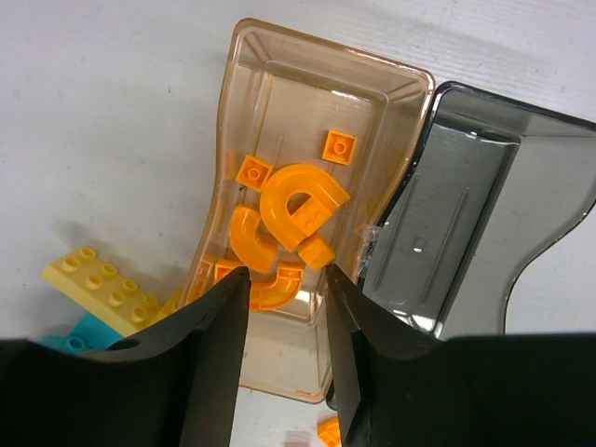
[request] To check whether a tray fits between them, you run a ruler from the glossy orange curved lego at column 255, row 251 toward the yellow brick at column 88, row 279. Which way in the picture does it point, right or left? Answer in JSON.
[reply] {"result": "left"}
[request] To help a person at the camera spot the yellow brick at column 88, row 279, should I tell them it's left or right of the small square orange lego at column 340, row 144? Answer in JSON.
[reply] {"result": "left"}
[request] In OpenGL-style texture coordinates with v = 0 at the bottom of the image, which has the greater v, the glossy orange curved lego at column 255, row 251 or the small square orange lego at column 340, row 144? Answer in JSON.
[reply] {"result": "the small square orange lego"}
